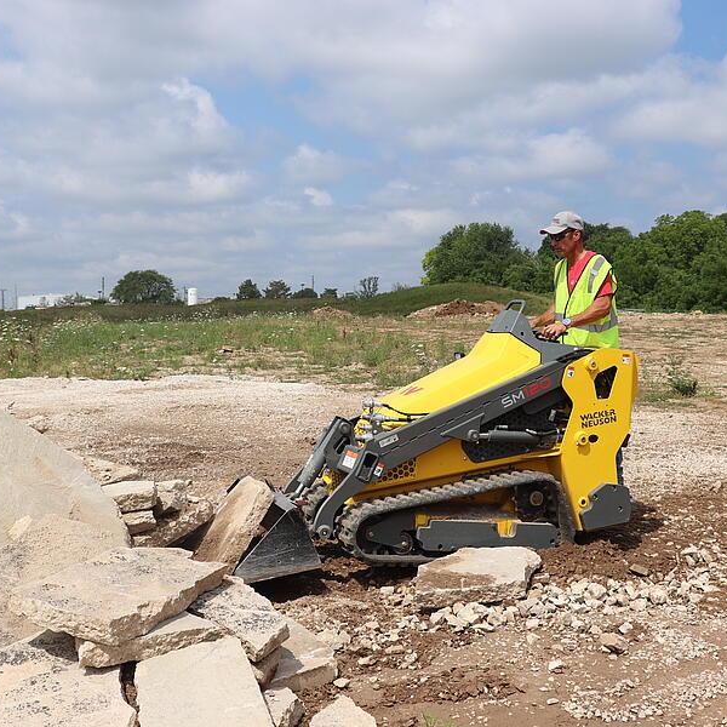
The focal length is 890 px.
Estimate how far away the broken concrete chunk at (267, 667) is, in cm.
396.2
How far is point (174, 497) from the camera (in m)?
5.742
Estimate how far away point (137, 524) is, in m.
5.410
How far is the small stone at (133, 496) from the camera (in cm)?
547.7
